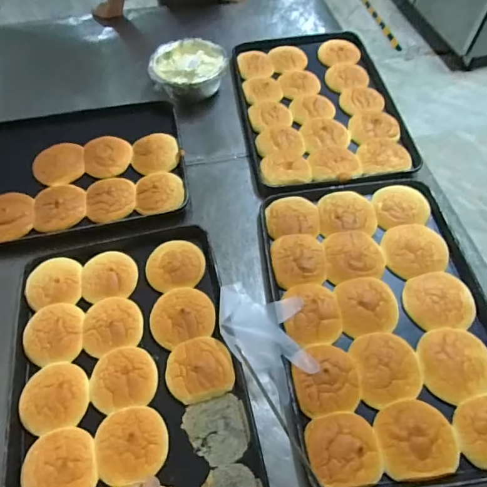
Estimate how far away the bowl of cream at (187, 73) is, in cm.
108.7
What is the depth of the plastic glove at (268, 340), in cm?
73.5
